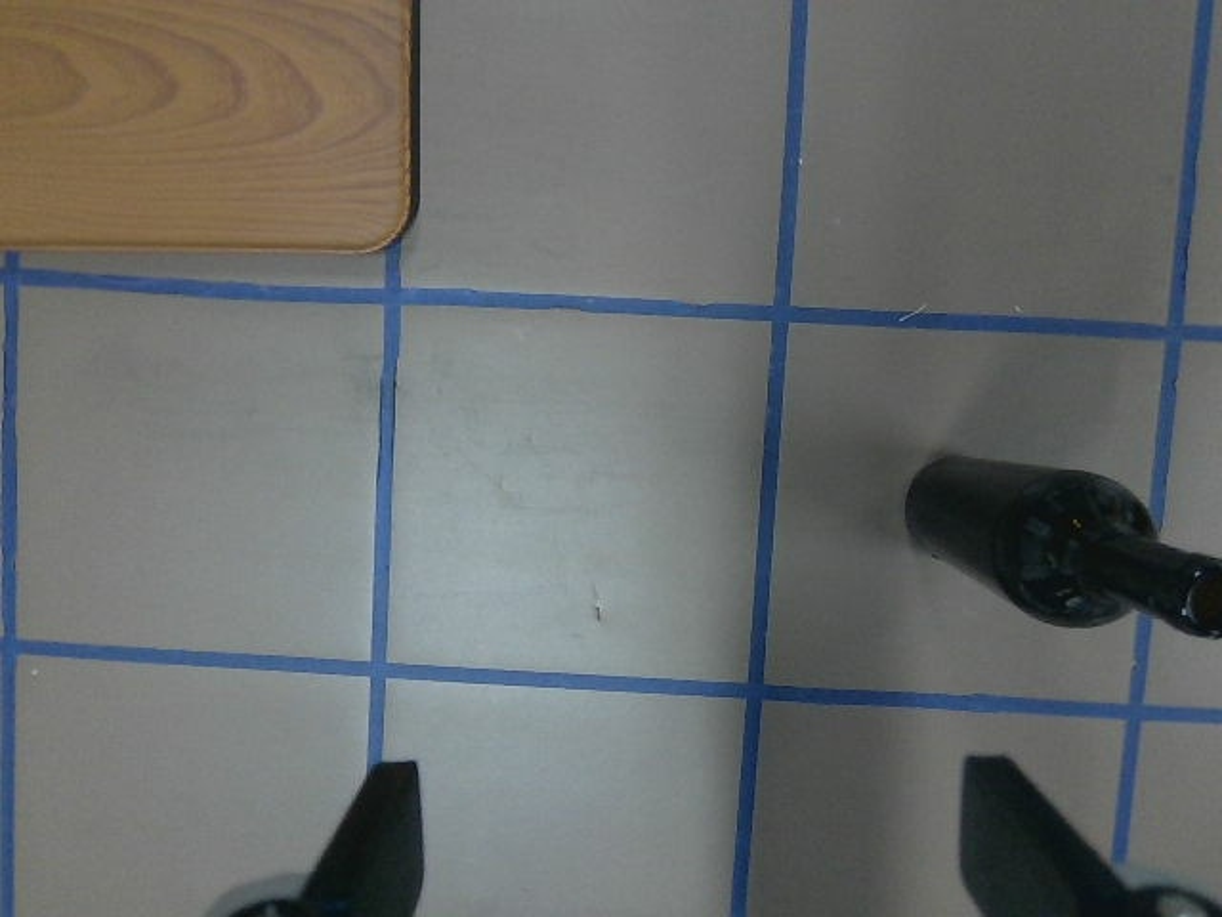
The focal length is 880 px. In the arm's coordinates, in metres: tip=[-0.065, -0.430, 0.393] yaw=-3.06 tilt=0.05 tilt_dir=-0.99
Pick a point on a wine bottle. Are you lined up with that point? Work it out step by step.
Wine bottle: pixel (1062, 543)
Going straight down, the gripper lands at: (652, 514)
Error right in the image ≈ 0.175 m
Error up in the image ≈ 0.007 m (measured in the arm's xy plane; from this camera angle, the point appears below the landing spot)
Image right, in the arm's axes = (cos(yaw), sin(yaw)) = (cos(-3.06), sin(-3.06)) = (-0.997, -0.082)
Image up, in the arm's axes = (-sin(yaw), cos(yaw)) = (0.082, -0.997)
Move = error right × image right + error up × image up = 0.175 × (-0.997, -0.082) + 0.007 × (0.082, -0.997) = (-0.174, -0.021) m
Goal = tip + move = (-0.065, -0.430) + (-0.174, -0.021) = (-0.239, -0.451) m
Distance to move = √((-0.174)² + (-0.021)²) = 0.175 m
Lined up (within 0.02 m)? 0.175 ≥ 0.02, so no
